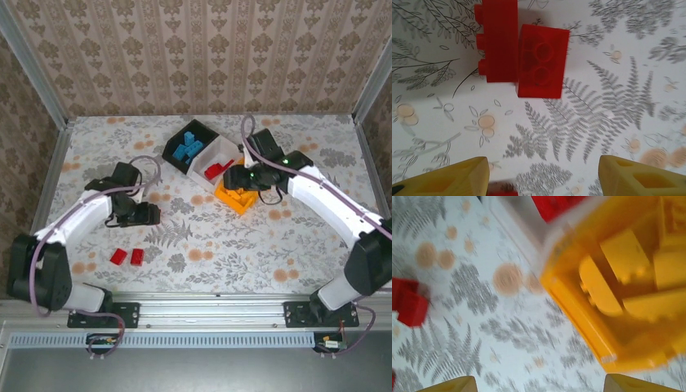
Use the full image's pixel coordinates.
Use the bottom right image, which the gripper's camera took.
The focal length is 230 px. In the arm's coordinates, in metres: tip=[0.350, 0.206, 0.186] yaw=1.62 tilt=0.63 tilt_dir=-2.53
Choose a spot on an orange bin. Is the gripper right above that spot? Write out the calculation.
Orange bin: at (582, 305)
Where the gripper would land: (588, 345)
Gap right in the image ≈ -0.003 m
Gap up in the image ≈ 0.039 m
Image right, in the arm's axes = (cos(yaw), sin(yaw)) = (cos(1.62), sin(1.62)) = (-0.049, 0.999)
Image up, in the arm's axes = (-sin(yaw), cos(yaw)) = (-0.999, -0.049)
Move = gap right × image right + gap up × image up = -0.003 × (-0.049, 0.999) + 0.039 × (-0.999, -0.049) = (-0.039, -0.005) m
New position = tip + move = (0.350, 0.206) + (-0.039, -0.005) = (0.311, 0.201) m
Length of the move = √((-0.039)² + (-0.005)²) = 0.039 m
Lined up (within 0.02 m)? 0.039 ≥ 0.02, so no
